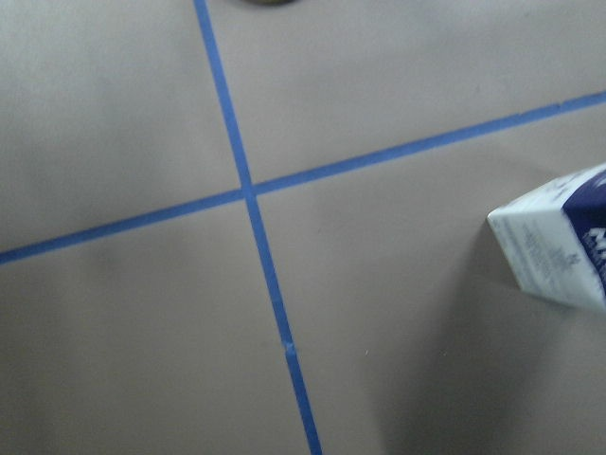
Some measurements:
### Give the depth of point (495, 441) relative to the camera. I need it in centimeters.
approx. 36.4 cm

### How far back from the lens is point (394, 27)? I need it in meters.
approx. 0.363 m

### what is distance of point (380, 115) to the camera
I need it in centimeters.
approx. 36.4 cm

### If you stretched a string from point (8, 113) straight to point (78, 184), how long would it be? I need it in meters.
approx. 0.085 m

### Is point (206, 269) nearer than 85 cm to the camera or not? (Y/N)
Y

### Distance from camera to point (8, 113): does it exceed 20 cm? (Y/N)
Y

